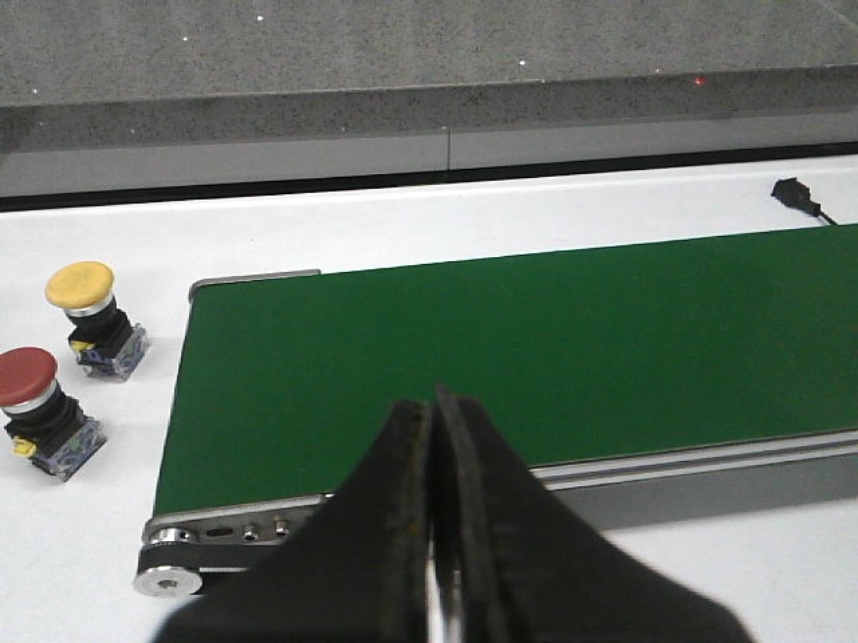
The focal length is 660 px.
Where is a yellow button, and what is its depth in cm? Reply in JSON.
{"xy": [82, 284], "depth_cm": 39.4}
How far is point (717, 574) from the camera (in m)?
0.34
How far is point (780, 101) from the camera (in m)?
0.57
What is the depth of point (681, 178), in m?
0.60
